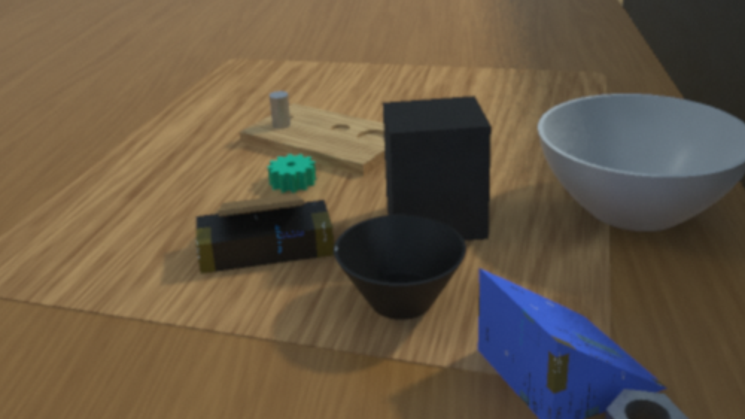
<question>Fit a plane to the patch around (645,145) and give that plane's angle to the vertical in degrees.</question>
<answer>~35 degrees</answer>
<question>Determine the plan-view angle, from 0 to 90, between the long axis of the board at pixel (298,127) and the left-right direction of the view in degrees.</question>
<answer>~34 degrees</answer>
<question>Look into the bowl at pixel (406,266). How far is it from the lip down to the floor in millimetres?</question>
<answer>~33 mm</answer>
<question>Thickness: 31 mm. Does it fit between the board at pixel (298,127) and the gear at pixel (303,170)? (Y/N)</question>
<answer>N</answer>
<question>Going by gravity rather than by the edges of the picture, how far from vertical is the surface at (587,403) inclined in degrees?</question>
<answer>~0 degrees</answer>
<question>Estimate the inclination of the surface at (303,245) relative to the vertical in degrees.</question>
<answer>~0 degrees</answer>
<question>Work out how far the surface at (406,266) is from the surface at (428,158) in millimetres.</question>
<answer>~73 mm</answer>
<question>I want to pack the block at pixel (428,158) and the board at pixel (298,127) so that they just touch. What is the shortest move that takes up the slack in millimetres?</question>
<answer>~57 mm</answer>
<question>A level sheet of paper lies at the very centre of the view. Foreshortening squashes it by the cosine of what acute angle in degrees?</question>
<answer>~60 degrees</answer>
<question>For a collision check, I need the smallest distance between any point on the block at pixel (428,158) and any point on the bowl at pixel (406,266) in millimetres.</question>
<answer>~24 mm</answer>
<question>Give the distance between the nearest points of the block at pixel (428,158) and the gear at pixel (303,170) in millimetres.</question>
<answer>~71 mm</answer>
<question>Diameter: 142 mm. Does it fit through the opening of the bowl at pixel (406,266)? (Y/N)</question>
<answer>N</answer>
